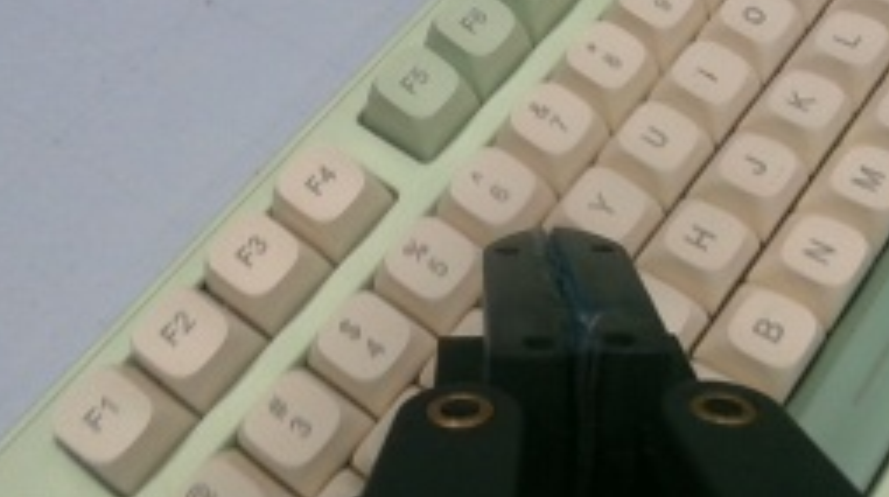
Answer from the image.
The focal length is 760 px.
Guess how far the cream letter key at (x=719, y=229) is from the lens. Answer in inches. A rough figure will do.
6 in

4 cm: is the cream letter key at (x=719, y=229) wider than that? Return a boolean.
false

